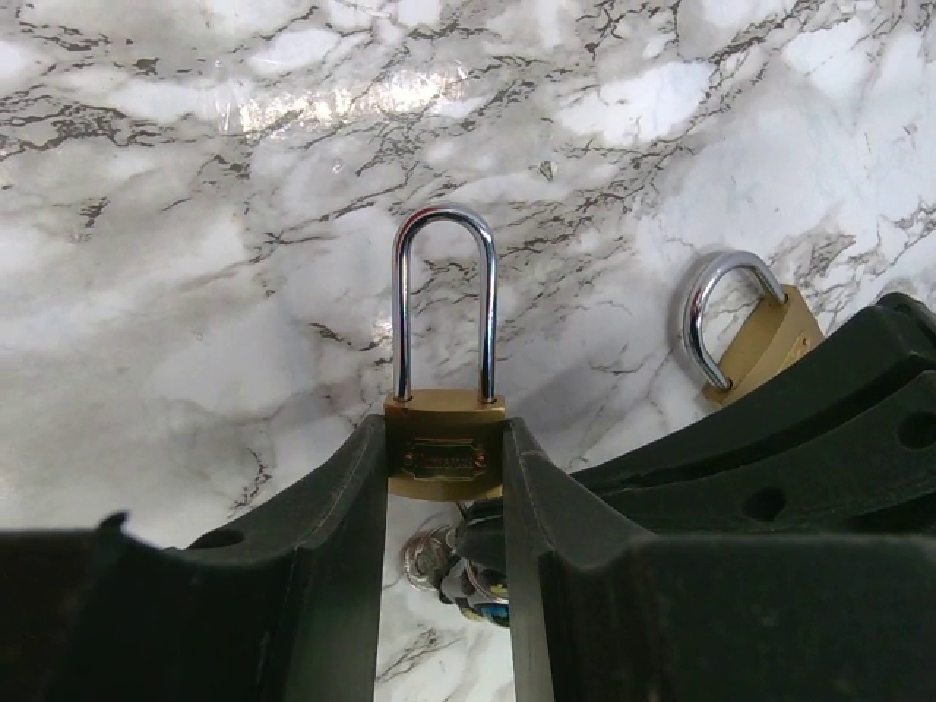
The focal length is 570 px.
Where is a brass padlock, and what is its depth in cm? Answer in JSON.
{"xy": [443, 432], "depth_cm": 13.6}
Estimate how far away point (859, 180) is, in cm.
28.9
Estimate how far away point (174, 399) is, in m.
0.152
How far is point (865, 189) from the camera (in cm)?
29.4
